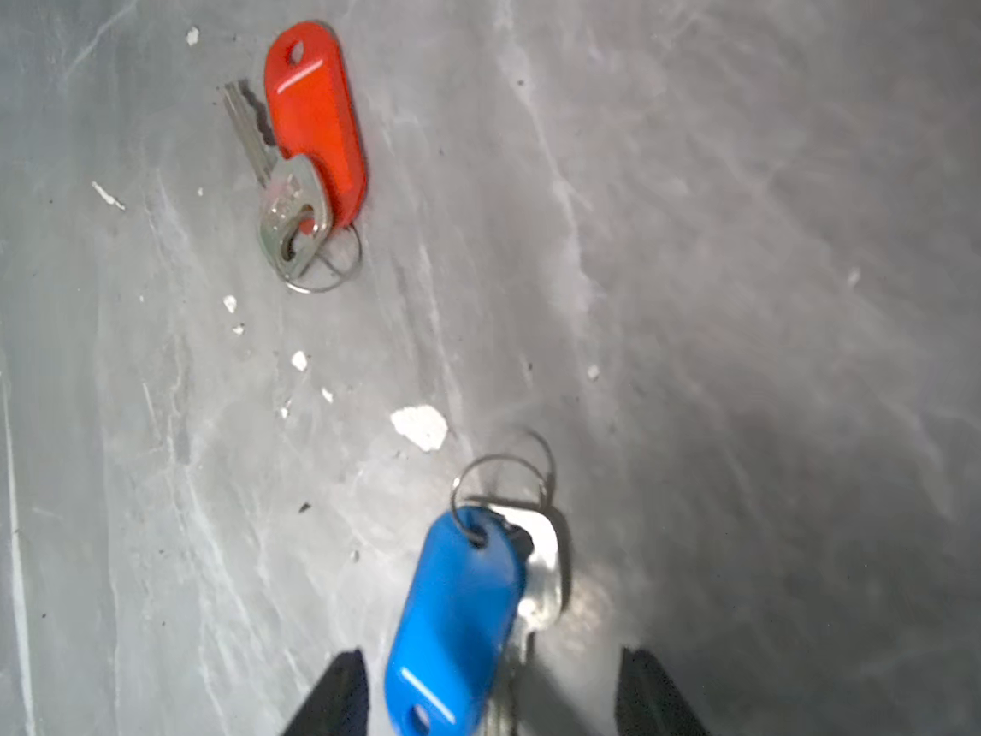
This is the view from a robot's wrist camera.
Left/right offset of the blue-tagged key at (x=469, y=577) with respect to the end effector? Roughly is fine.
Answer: Left 2 mm
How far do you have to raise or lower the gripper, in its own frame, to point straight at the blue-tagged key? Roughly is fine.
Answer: Up 5 mm
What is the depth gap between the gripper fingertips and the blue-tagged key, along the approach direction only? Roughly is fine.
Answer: 16 mm
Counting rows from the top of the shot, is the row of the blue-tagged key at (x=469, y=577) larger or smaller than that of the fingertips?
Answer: Smaller
